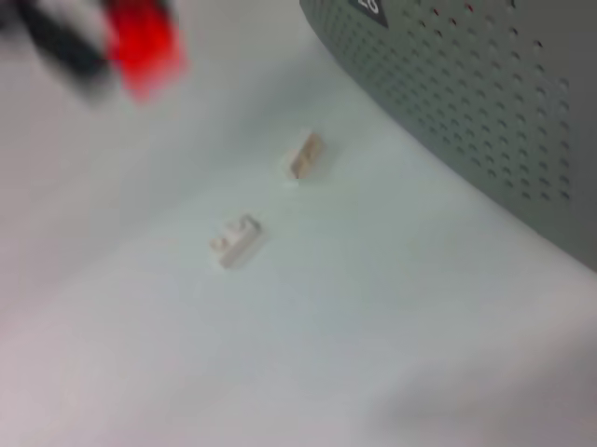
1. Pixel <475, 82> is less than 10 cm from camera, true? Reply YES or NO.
NO.
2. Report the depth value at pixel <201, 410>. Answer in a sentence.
From the look of it, pixel <201, 410> is 30.0 cm from the camera.
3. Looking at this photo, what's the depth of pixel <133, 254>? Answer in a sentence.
The depth of pixel <133, 254> is 38.0 cm.
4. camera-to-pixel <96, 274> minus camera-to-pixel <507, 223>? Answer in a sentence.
Relative to pixel <507, 223>, pixel <96, 274> is further back by 9.2 cm.
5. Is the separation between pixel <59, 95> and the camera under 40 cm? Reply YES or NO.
NO.
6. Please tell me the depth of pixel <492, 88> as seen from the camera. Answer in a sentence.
Pixel <492, 88> sits 21.5 cm from the camera.
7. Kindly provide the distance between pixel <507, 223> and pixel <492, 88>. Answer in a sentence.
A straight line from pixel <507, 223> to pixel <492, 88> would be 9.7 cm long.
